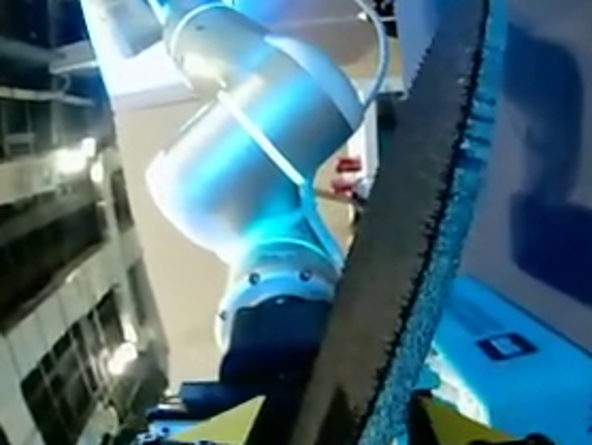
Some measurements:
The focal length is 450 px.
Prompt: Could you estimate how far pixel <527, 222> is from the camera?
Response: Roughly 49.7 cm

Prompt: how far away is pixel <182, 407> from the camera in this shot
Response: Roughly 19.3 cm

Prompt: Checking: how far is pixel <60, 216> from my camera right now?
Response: Roughly 519.6 cm

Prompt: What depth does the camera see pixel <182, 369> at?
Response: Roughly 268.1 cm

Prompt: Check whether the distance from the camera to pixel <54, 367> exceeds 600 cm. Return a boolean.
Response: False

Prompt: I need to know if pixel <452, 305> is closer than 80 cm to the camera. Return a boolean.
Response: True

